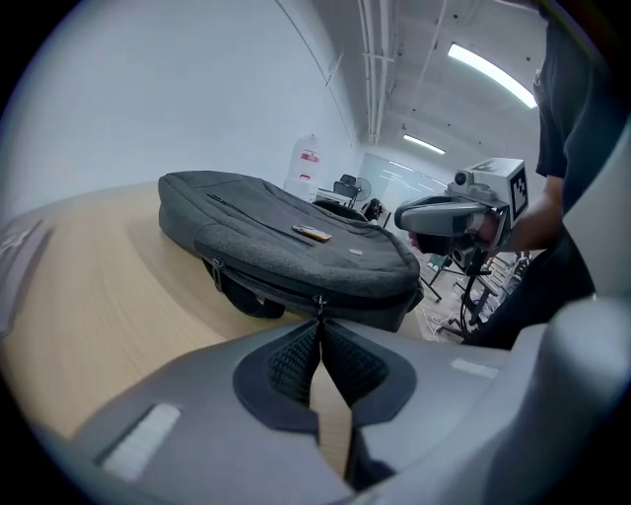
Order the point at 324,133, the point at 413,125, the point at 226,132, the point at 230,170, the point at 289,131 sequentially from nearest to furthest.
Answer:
1. the point at 226,132
2. the point at 230,170
3. the point at 289,131
4. the point at 324,133
5. the point at 413,125

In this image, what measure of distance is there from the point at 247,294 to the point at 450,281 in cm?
353.4

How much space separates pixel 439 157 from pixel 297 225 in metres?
5.074

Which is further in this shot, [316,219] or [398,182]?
[398,182]

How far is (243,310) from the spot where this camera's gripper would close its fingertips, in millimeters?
72

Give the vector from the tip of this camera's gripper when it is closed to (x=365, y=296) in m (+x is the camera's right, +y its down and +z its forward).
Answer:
(0.029, -0.016, 0.000)

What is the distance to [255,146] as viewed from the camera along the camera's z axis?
90.0 cm

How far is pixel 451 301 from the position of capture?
1710mm

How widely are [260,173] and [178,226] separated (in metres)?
1.145

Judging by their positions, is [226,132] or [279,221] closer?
[279,221]

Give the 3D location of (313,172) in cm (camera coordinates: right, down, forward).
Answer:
(-4.7, -79.1, 143.6)

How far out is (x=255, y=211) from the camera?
23.7cm

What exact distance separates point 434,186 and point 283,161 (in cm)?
430.9

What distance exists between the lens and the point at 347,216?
864mm

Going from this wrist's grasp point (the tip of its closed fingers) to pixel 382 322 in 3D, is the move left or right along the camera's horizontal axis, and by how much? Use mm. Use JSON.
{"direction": "right", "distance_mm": 52}

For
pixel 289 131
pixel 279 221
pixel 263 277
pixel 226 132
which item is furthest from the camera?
pixel 289 131

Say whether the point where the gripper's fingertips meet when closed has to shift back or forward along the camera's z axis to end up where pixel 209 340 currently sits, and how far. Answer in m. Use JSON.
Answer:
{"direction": "back", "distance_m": 0.021}

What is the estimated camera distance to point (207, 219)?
0.135 meters

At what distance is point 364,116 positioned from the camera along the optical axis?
297.4 cm

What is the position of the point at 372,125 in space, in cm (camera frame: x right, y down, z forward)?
(126.0, -284.5, 274.9)

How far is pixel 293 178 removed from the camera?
1.422 meters

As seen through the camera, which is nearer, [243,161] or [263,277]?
[263,277]

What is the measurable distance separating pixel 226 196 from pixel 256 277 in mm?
193

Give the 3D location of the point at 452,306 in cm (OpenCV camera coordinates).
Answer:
(189.4, 81.2, 159.9)

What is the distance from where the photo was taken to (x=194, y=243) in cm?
12.2

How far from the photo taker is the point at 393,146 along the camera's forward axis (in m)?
3.417

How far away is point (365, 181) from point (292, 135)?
3.287 metres
